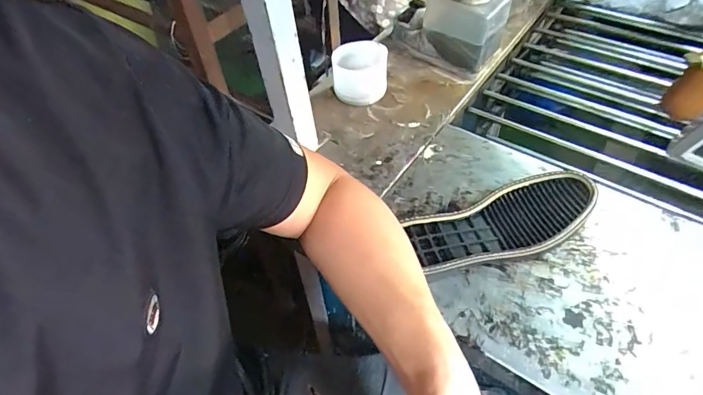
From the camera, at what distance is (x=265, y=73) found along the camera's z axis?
0.532m

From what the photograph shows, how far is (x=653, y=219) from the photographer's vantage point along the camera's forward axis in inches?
21.16

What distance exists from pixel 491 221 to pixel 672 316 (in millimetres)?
210

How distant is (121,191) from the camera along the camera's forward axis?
0.251 m

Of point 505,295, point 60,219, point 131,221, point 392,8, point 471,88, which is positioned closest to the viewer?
point 60,219

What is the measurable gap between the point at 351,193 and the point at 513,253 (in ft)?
0.716

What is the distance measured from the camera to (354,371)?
59.2 centimetres

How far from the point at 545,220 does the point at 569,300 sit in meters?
0.107

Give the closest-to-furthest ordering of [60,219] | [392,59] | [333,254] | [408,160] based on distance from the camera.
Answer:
[60,219]
[333,254]
[408,160]
[392,59]

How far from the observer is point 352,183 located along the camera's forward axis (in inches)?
16.65

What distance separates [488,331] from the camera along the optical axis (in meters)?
0.453

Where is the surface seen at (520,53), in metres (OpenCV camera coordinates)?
(0.376, -0.321, 0.941)

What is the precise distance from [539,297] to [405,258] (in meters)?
0.199

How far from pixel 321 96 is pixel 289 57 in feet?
0.673

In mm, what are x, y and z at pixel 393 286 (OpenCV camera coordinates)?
(34, 72, 340)

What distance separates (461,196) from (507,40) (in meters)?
0.505

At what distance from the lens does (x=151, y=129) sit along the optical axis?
0.852 ft

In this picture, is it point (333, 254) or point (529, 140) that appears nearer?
point (333, 254)

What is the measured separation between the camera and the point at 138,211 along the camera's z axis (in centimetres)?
26.2

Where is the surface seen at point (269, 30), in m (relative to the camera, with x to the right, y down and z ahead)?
(-0.092, -0.188, 0.474)

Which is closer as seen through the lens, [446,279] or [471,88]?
[446,279]

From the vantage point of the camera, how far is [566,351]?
17.08 inches

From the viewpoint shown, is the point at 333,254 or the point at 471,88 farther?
the point at 471,88
